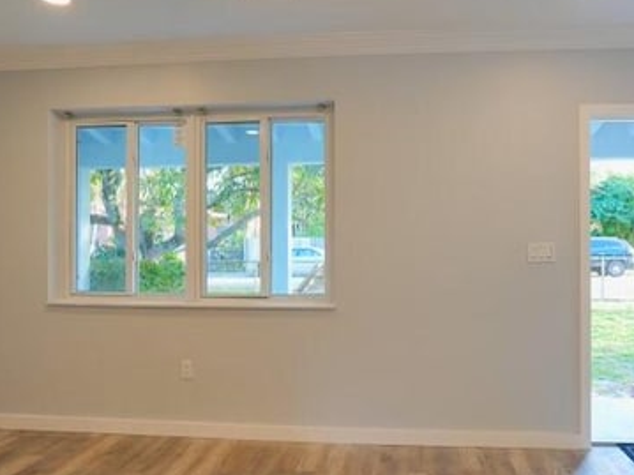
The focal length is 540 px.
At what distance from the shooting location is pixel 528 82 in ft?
10.7

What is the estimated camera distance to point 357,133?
3.43 metres

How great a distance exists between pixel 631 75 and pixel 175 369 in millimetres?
3463

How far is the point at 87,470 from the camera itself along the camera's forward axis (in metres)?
3.14

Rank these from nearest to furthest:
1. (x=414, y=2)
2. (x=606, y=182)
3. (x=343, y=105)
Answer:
(x=414, y=2) < (x=343, y=105) < (x=606, y=182)

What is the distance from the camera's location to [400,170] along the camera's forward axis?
11.1 feet

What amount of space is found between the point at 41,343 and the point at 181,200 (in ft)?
4.46

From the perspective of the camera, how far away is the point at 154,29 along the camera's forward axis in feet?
11.0

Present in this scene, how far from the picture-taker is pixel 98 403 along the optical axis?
3.78m

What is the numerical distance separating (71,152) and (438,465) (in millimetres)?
3225

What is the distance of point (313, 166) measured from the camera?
12.0 feet

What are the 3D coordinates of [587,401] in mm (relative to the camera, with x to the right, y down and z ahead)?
(1667, 1009, 3187)

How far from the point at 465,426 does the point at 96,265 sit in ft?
9.08

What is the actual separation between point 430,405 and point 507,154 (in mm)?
1645

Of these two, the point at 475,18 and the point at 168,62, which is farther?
the point at 168,62

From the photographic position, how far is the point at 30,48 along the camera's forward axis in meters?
3.72

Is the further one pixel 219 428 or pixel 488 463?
pixel 219 428

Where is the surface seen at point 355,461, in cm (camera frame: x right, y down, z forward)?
(24, 131, 313)

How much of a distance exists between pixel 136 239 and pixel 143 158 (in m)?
0.58

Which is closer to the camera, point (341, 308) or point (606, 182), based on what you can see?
point (341, 308)

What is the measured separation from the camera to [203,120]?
3.78 m

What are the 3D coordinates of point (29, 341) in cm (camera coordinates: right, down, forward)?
(-196, 71, 386)

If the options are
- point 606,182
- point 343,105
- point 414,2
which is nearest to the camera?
point 414,2
